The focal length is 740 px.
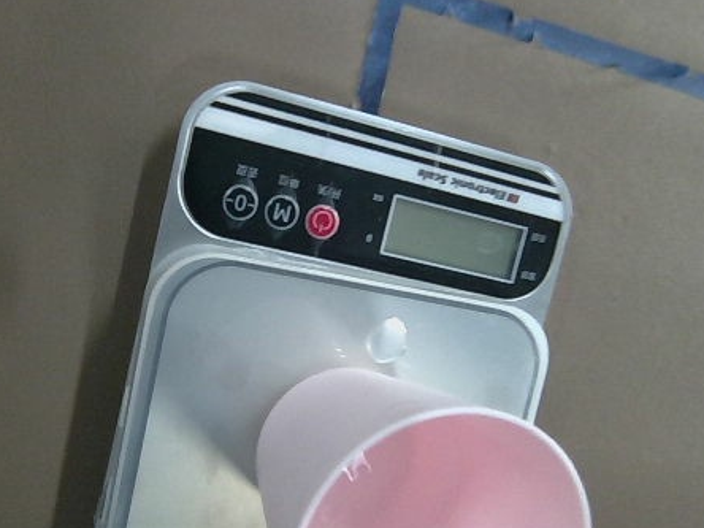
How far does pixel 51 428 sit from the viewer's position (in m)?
0.25

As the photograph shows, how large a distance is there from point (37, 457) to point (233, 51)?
0.517ft

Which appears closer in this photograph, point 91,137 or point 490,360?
point 91,137

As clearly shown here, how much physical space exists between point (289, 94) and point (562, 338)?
0.510 feet

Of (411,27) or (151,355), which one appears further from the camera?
(411,27)

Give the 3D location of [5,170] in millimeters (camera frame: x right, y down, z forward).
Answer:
(-114, -31, 236)

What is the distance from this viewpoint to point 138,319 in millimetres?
255

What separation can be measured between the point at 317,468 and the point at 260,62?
5.81 inches

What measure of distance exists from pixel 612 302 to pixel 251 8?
0.624 feet

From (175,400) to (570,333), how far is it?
0.17m

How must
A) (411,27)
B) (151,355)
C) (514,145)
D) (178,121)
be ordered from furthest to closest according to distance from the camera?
(514,145), (411,27), (178,121), (151,355)

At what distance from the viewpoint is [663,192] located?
322mm

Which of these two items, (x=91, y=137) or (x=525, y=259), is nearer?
(x=91, y=137)

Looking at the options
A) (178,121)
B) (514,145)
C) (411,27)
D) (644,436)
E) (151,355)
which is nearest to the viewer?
(151,355)

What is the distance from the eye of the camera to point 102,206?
0.810 ft

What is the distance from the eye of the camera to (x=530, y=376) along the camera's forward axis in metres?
0.27

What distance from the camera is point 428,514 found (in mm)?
237

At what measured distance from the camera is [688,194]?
12.86 inches

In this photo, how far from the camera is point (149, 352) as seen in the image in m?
0.23

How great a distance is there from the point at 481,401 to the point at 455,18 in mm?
142

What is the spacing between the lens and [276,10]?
259 millimetres

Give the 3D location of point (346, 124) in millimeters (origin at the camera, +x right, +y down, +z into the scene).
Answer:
(-2, -48, 254)

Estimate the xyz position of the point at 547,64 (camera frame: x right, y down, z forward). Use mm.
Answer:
(76, -78, 297)
